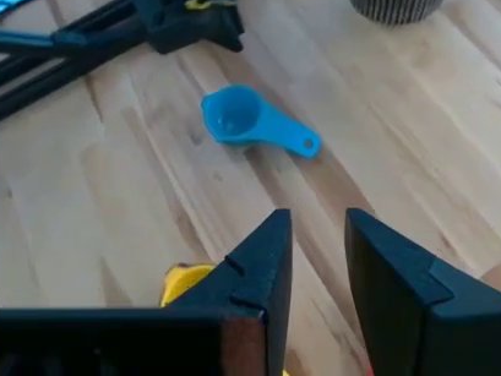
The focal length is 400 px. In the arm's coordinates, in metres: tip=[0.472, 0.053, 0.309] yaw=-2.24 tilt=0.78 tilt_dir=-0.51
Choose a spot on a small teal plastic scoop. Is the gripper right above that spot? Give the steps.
Small teal plastic scoop: pixel (251, 123)
Spot straight below the gripper: (342, 300)
Gap right in the image ≈ -0.094 m
Gap up in the image ≈ 0.190 m
Image right, in the arm's axes = (cos(yaw), sin(yaw)) = (cos(-2.24), sin(-2.24)) = (-0.620, -0.784)
Image up, in the arm's axes = (-sin(yaw), cos(yaw)) = (0.784, -0.620)
Move = gap right * image right + gap up * image up = -0.094 * (-0.620, -0.784) + 0.190 * (0.784, -0.620) = (0.207, -0.044) m
Target = tip + move = (0.472, 0.053) + (0.207, -0.044) = (0.679, 0.009) m
Distance to move = sqrt(0.207^2 + (-0.044)^2) = 0.212 m
Lined up (within 0.02 m)? 0.212 >= 0.02, so no
